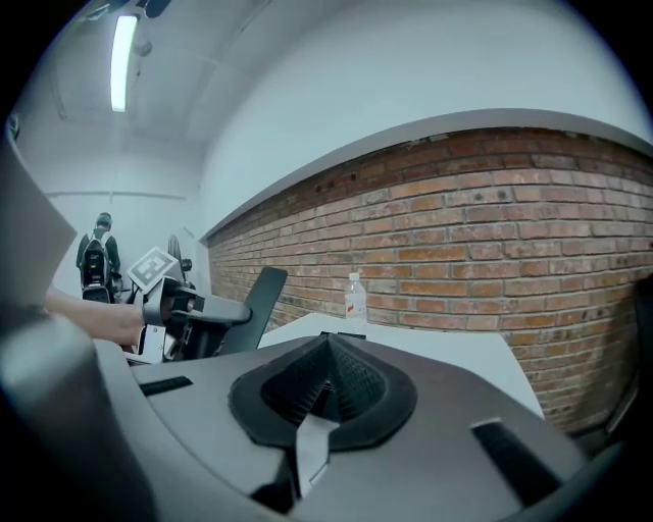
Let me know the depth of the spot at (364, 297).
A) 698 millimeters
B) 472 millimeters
B
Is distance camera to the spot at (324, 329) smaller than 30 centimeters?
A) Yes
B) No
B
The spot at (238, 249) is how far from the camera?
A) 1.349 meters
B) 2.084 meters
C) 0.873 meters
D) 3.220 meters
A
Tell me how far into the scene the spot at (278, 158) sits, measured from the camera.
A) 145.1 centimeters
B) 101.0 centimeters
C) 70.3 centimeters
C
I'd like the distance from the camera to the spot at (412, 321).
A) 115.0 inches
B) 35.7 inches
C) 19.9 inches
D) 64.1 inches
C
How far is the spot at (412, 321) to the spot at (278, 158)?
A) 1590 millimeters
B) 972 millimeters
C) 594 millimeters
B
